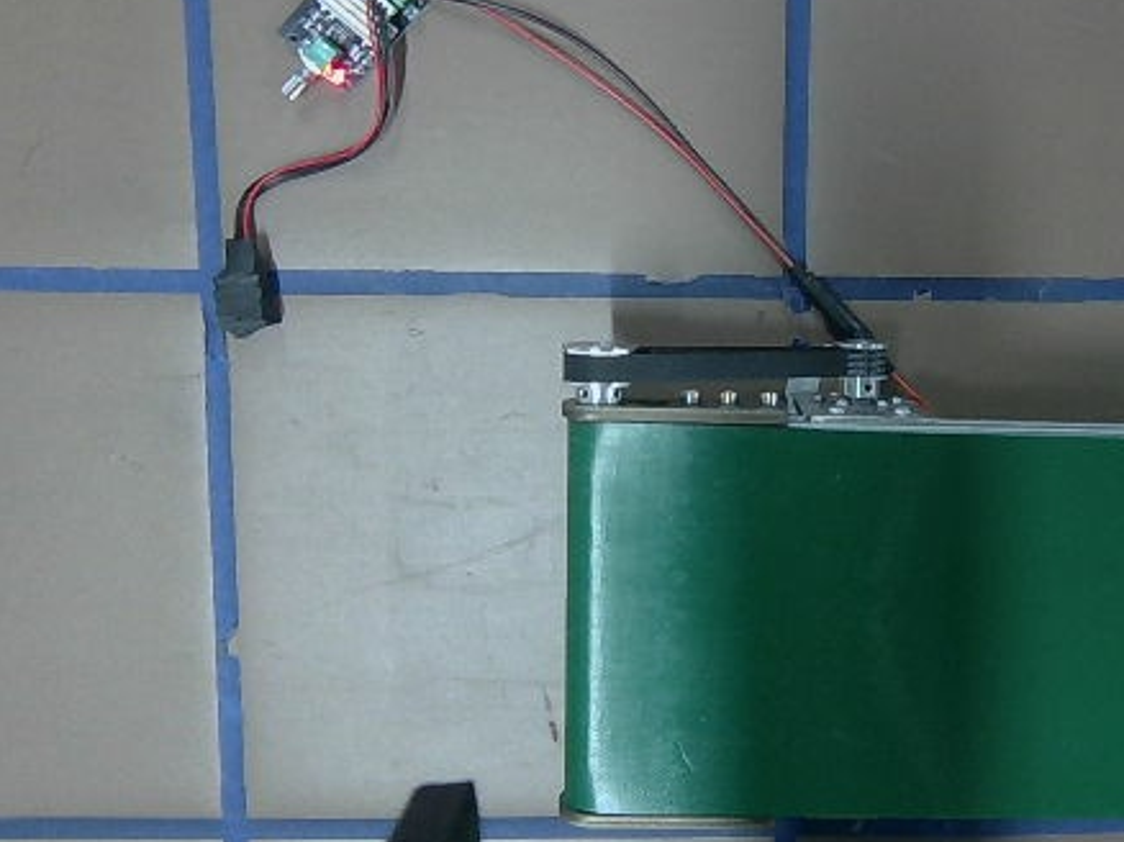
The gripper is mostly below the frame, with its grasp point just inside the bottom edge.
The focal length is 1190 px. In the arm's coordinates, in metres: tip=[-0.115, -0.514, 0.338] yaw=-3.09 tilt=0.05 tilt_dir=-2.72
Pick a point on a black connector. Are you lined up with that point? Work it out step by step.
Black connector: at (247, 288)
Where the gripper would land: (745, 467)
Gap right in the image ≈ -0.194 m
Gap up in the image ≈ 0.068 m
Image right, in the arm's axes = (cos(yaw), sin(yaw)) = (cos(-3.09), sin(-3.09)) = (-0.999, -0.052)
Image up, in the arm's axes = (-sin(yaw), cos(yaw)) = (0.052, -0.999)
Move = gap right · image right + gap up · image up = -0.194 · (-0.999, -0.052) + 0.068 · (0.052, -0.999) = (0.197, -0.058) m
Goal = tip + move = (-0.115, -0.514) + (0.197, -0.058) = (0.082, -0.572) m
Length of the move = √(0.197² + (-0.058)²) = 0.205 m
Lined up (within 0.02 m)? 0.205 ≥ 0.02, so no
